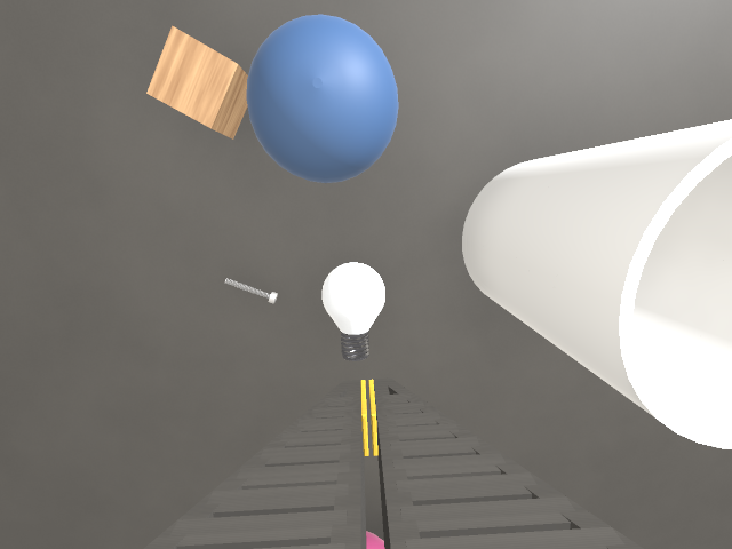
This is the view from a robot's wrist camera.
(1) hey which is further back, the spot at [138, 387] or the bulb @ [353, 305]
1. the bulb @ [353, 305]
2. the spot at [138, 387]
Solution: 2.
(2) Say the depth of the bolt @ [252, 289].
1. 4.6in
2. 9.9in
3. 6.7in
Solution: 3.
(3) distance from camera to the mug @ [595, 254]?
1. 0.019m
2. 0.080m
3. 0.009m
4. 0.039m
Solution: 2.
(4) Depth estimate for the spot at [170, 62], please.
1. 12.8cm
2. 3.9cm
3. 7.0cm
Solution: 1.
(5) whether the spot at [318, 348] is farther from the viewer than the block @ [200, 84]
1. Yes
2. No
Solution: 1.
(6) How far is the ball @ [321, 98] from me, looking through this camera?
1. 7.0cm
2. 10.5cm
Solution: 2.
